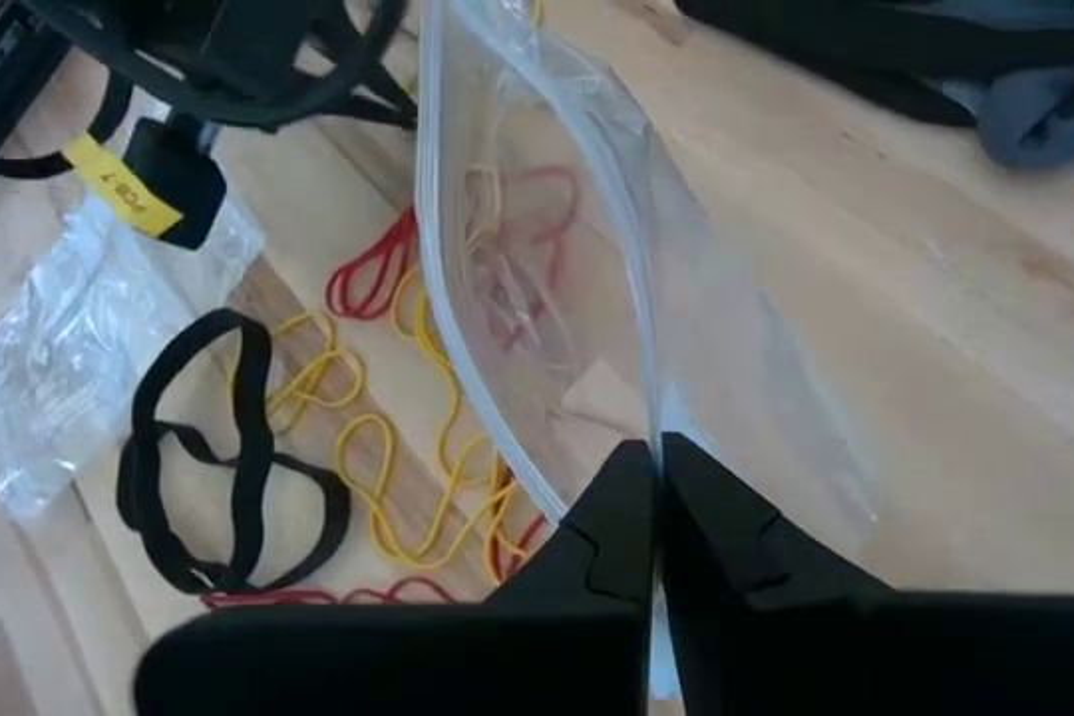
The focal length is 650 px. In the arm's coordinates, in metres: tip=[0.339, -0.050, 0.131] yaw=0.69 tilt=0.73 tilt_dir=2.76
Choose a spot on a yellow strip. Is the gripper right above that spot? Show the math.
Yellow strip: pixel (108, 178)
Going straight down, the gripper lands at: (768, 501)
Offset right in the picture ≈ -0.227 m
Offset up in the picture ≈ 0.124 m
Picture right, in the arm's axes = (cos(yaw), sin(yaw)) = (cos(0.69), sin(0.69)) = (0.771, 0.637)
Picture up, in the arm's axes = (-sin(yaw), cos(yaw)) = (-0.637, 0.771)
Move = offset right × picture right + offset up × picture up = -0.227 × (0.771, 0.637) + 0.124 × (-0.637, 0.771) = (-0.254, -0.049) m
New position = tip + move = (0.339, -0.050) + (-0.254, -0.049) = (0.085, -0.099) m
Distance to move = √((-0.254)² + (-0.049)²) = 0.259 m
Lined up (within 0.02 m)? 0.259 ≥ 0.02, so no
